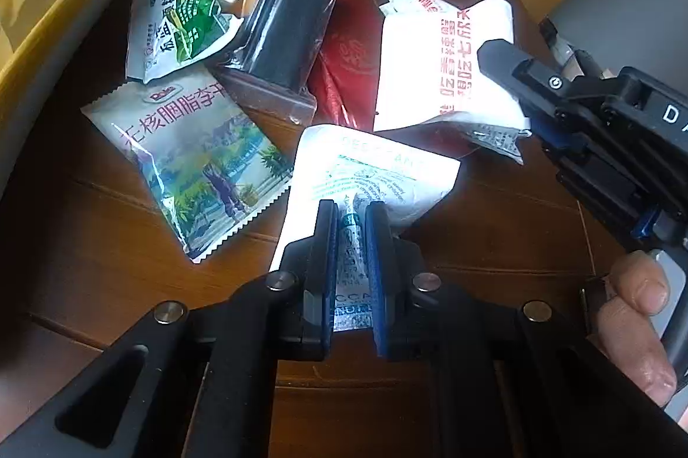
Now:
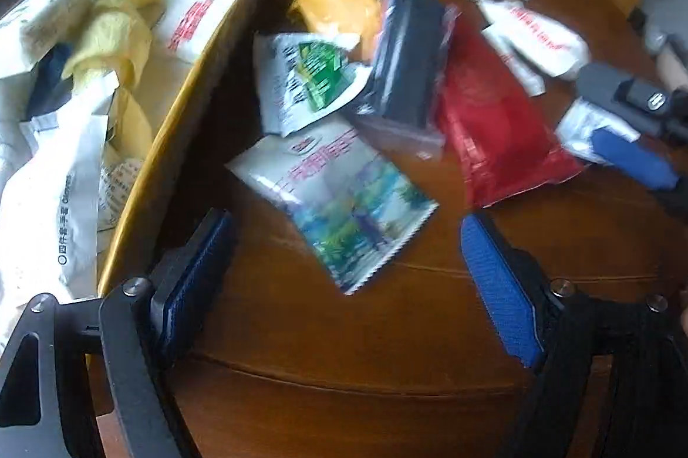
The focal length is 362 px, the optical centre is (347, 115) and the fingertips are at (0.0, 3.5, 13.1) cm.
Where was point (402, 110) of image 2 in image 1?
[272, 68]
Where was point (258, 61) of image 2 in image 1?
[136, 7]
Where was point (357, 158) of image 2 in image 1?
[218, 113]
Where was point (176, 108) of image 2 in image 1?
[31, 38]
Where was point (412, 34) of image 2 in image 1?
out of view
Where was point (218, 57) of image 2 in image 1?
out of view
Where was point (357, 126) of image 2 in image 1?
[223, 81]
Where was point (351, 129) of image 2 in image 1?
[216, 83]
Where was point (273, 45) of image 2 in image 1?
out of view
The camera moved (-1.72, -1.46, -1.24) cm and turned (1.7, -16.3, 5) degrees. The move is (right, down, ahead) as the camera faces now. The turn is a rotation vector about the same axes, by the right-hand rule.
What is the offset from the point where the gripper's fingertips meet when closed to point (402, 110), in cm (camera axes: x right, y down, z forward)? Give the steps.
Match in image 1: (272, 68)
Lens distortion: small
Corrected for the turn = (272, 68) rotated by (-1.7, 16.3, -5) degrees = (373, 82)
Parallax in x = 373 - 402 = -29 px
Pixels from centre = 373 - 347 = 26 px
Depth = (focal length * move right - pixels from centre * move ahead) / parallax = (362 * (-1.72) - 26 * (-1.24)) / (-29) = (-622.64 - (-32.24)) / (-29) = -590.4 / (-29) = 20.4 cm
Right of the camera = (x - centre x) * depth / focal length = (402 - 347) * 20.4 / 362 = 3.1 cm
Down from the camera = (y - centre y) * depth / focal length = (110 - 115) * 20.4 / 362 = -0.3 cm
Offset = (right, down, depth) - fingertips = (3.1, -0.3, 20.4) - (0.0, 3.5, 13.1) = (3.1, -3.8, 7.3) cm
Would closing now pinch that exact spot? no
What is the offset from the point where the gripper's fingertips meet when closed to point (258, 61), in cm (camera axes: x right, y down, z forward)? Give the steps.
Match in image 1: (136, 7)
Lens distortion: too large to triangulate
Estimated depth ≈ 22.0 cm
Right of the camera ≈ -5.6 cm
Down from the camera ≈ -3.4 cm
Offset = (right, down, depth) - fingertips = (-5.6, -3.4, 22.0) - (0.0, 3.5, 13.1) = (-5.6, -6.9, 8.9) cm
Would closing now pinch that exact spot? no
